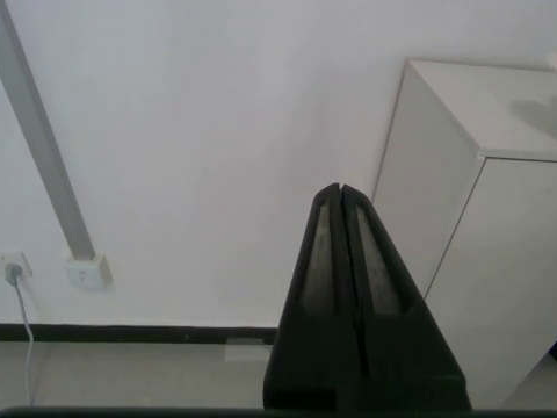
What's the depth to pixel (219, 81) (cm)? 58.1 centimeters, roughly.
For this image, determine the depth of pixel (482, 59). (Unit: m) Roughly 0.548 meters.
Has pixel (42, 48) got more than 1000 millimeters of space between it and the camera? No
